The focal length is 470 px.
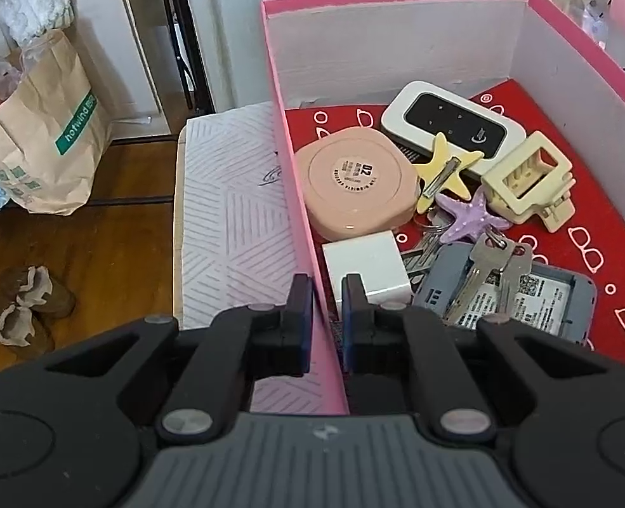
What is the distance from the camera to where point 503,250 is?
0.821 feet

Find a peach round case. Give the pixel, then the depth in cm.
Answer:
(353, 178), 27.9 cm

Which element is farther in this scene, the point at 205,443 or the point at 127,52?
the point at 127,52

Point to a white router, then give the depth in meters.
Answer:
(453, 116), 0.310 meters

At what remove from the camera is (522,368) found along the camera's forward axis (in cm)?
7.6

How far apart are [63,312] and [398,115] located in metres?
0.967

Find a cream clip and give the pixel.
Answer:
[528, 176]

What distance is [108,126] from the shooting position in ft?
3.493

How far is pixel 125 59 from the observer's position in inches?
42.86

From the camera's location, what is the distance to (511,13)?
0.980 ft

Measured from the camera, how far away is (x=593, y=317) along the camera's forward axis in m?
0.227

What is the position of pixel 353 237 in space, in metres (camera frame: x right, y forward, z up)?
(0.023, 0.268, 0.009)

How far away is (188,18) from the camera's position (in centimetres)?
95.1

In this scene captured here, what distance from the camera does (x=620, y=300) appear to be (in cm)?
22.7

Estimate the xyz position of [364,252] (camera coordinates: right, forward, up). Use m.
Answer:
(0.028, 0.256, 0.001)

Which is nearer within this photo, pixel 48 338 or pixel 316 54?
pixel 316 54

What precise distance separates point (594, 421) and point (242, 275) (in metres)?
0.236

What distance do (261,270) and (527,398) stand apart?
0.221 metres

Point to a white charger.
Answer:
[367,268]

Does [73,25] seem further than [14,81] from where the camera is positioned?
Yes

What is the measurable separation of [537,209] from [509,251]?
0.035m
